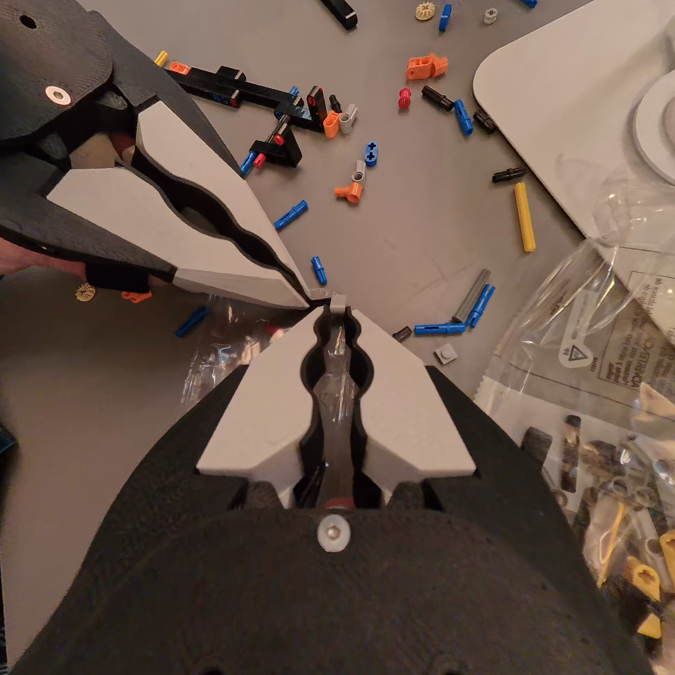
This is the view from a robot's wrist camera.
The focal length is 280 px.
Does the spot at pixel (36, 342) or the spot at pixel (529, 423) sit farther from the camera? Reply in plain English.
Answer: The spot at pixel (36, 342) is farther.
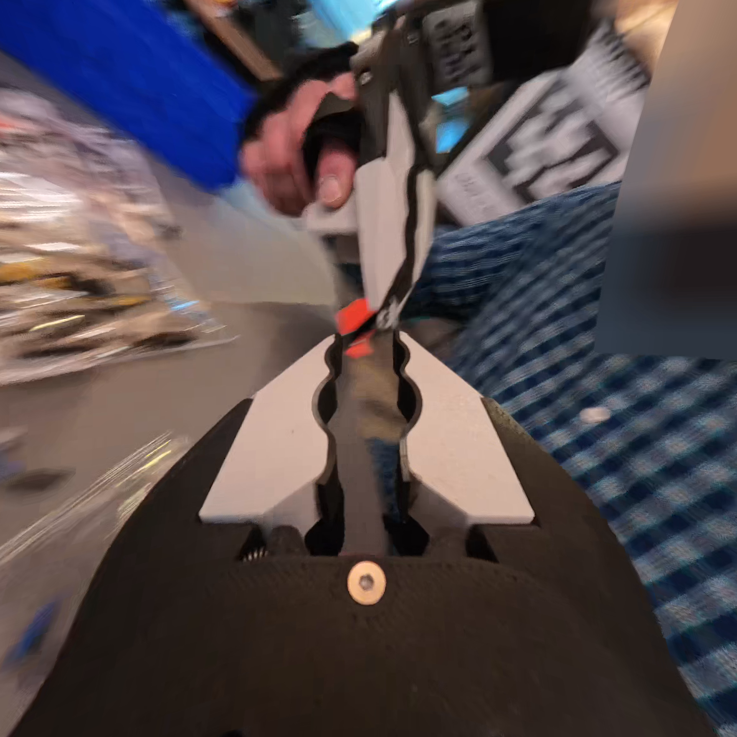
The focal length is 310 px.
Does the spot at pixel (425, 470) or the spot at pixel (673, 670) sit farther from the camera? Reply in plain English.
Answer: The spot at pixel (425, 470) is farther.
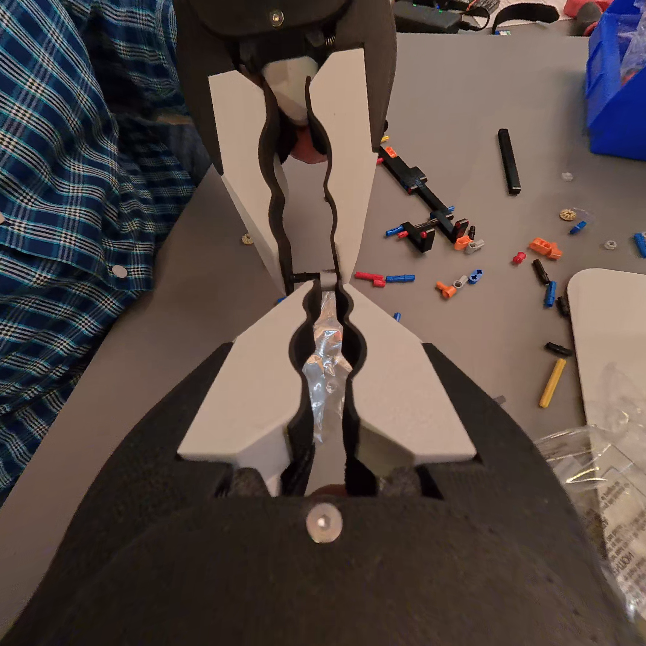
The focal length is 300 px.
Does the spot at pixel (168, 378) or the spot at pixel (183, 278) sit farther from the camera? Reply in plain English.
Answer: The spot at pixel (183, 278) is farther.
